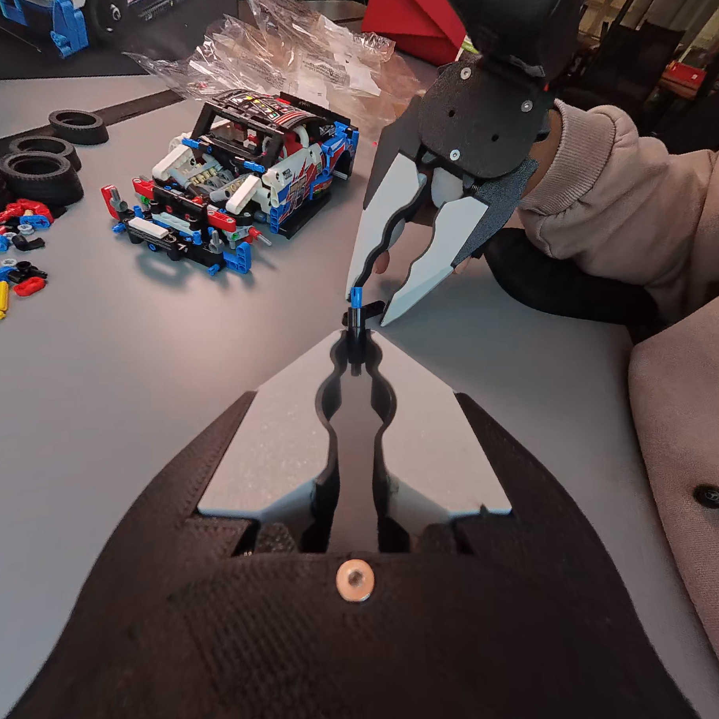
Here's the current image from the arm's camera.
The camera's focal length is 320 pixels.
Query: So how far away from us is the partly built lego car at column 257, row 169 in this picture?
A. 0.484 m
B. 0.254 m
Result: B
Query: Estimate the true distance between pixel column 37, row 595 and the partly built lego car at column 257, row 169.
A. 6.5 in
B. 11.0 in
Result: B
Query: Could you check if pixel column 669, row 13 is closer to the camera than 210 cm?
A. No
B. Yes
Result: A
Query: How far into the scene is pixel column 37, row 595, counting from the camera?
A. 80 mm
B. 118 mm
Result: B
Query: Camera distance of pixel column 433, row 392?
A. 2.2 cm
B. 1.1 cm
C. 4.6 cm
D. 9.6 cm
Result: D
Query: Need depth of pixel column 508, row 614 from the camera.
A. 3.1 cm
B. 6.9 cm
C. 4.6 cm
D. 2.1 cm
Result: C
